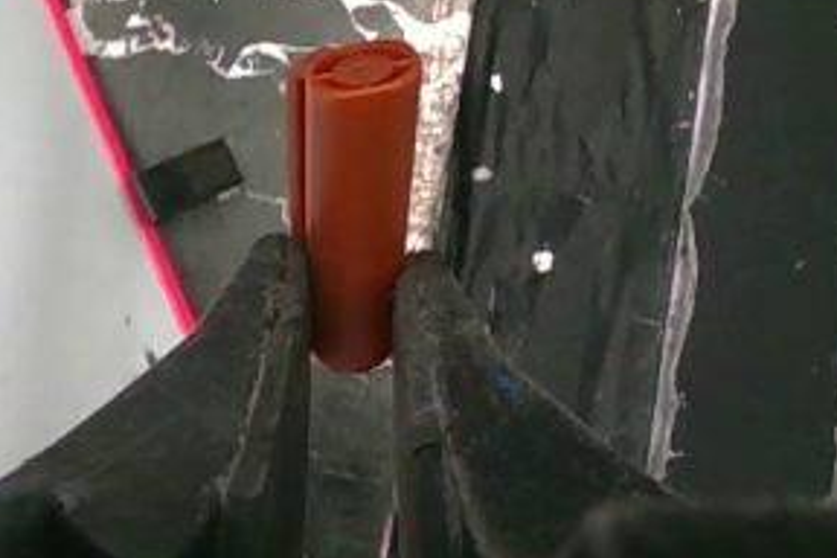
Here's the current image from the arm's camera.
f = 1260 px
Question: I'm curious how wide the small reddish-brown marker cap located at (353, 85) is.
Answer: approximately 0.012m

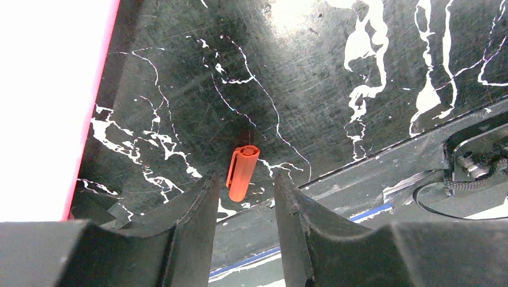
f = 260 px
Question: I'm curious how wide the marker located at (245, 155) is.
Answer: approximately 0.014m

